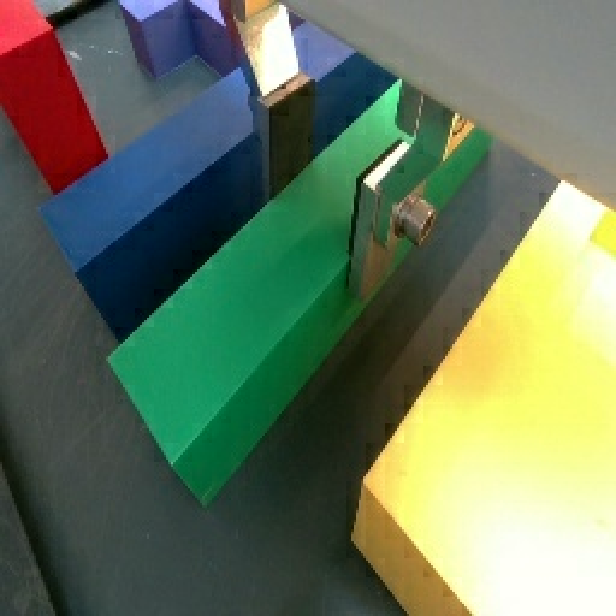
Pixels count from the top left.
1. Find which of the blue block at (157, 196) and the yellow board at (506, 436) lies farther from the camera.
The blue block.
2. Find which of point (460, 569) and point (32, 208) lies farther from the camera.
Point (32, 208).
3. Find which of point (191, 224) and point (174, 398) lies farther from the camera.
Point (191, 224).
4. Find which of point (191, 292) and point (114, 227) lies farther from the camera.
Point (114, 227).
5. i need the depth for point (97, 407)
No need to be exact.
The camera is 151 millimeters from point (97, 407).
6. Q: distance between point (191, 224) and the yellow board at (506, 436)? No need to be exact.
Approximately 133 millimeters.
